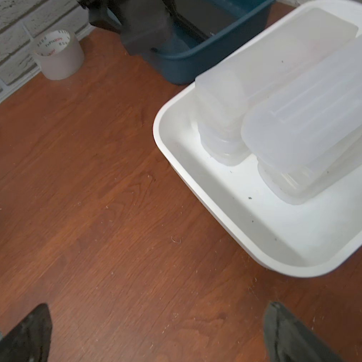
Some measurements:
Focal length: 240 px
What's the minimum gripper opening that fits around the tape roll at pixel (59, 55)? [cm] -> 9.2 cm.
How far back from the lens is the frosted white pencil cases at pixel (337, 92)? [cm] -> 25.9 cm.
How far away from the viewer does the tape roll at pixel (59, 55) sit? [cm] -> 46.4 cm.
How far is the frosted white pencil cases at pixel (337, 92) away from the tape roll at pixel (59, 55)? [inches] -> 18.0 in.
